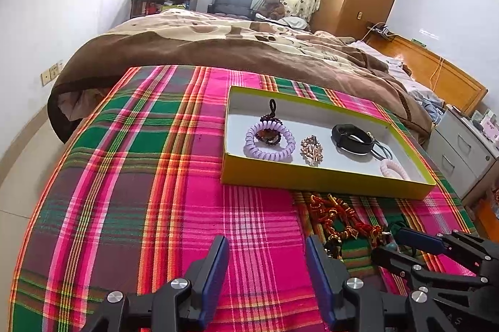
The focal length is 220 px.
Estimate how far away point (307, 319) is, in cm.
13.3
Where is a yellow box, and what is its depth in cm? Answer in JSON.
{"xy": [342, 172], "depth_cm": 20.0}
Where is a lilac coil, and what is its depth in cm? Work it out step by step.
Position in the image: (262, 126)
Edge pixels: (245, 138), (295, 143)
Size in pixels = √((295 − 245)² + (143 − 138)²) = 50 px
True size ≈ 5.5 cm
Distance from the camera = focal length × true size ÷ size in pixels = 220 × 5.5 ÷ 50 = 24.2 cm
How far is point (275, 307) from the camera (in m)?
0.135
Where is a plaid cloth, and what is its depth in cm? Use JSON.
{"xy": [135, 203], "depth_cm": 15.8}
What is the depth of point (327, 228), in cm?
18.6
